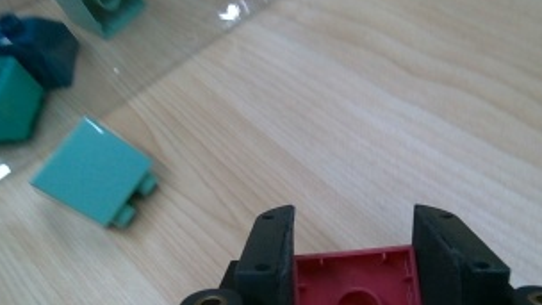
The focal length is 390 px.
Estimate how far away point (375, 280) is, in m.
0.09
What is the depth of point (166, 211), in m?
0.16
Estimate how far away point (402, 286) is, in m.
0.09
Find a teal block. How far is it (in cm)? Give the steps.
Location: (93, 175)
Edge pixels: (75, 210), (122, 142)
Size in pixels = √((122 - 75)² + (210 - 142)²) = 83 px
Actual size ≈ 3.0 cm
Depth = focal length · actual size / size in pixels = 390 · 3.0 / 83 = 14.1 cm
